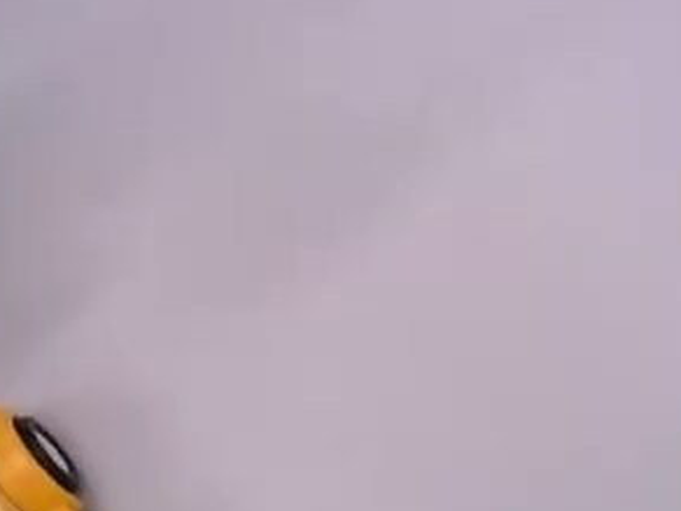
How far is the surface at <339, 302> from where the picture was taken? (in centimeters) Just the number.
28.5
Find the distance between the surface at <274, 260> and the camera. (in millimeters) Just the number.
296
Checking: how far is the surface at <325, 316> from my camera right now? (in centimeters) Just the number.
28.4
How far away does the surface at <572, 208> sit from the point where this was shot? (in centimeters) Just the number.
28.9
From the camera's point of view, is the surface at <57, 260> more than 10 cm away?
Yes.
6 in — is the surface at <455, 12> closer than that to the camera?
No.
